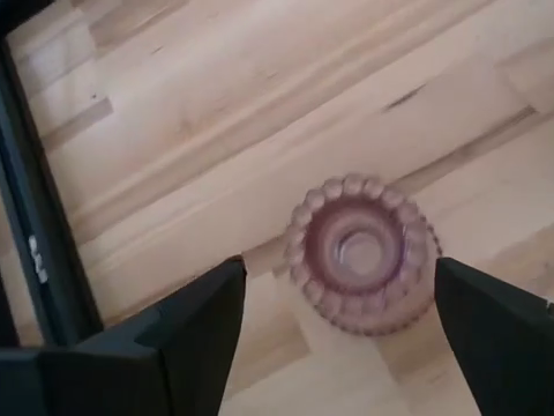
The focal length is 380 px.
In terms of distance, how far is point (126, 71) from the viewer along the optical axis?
0.243m

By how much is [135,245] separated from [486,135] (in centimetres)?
19.5

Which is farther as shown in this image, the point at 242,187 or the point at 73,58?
the point at 73,58

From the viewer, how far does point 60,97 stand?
0.832 feet

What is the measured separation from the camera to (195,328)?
7.2cm

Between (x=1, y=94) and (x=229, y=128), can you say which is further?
(x=1, y=94)

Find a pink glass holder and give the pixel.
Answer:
[360,251]

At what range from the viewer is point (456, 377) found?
0.161 meters

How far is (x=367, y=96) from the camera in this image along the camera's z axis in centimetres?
19.6

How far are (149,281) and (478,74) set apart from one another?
0.205m

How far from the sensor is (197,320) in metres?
0.073

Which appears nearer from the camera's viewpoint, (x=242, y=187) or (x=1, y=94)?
(x=242, y=187)

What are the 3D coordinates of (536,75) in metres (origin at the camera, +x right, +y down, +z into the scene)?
(0.128, -0.065, 0.174)

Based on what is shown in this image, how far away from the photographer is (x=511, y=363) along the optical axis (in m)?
0.068

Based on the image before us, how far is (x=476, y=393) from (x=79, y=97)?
10.45 inches

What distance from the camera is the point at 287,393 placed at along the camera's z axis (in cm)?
17.9

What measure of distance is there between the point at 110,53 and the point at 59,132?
2.35 inches

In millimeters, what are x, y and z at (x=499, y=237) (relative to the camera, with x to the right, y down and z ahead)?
(104, 14, 165)
